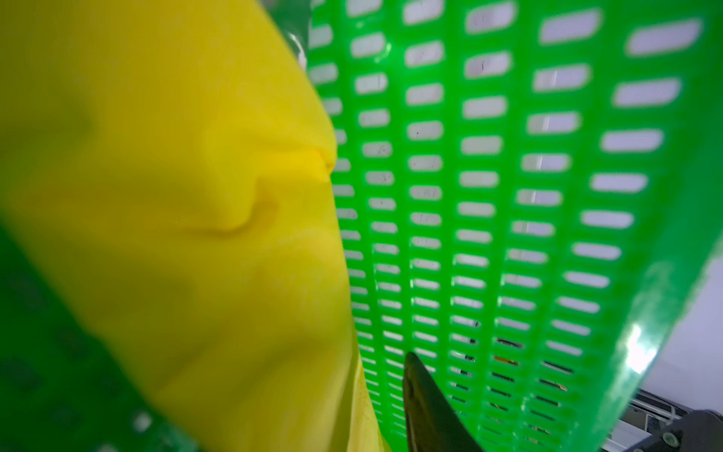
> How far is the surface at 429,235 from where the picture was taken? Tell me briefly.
Roughly 7.6 cm.
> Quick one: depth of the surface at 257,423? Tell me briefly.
Close to 6.1 cm.
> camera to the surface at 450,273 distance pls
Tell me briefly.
Estimated at 7.7 cm.
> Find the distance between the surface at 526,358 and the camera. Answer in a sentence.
It's about 7.7 cm away.
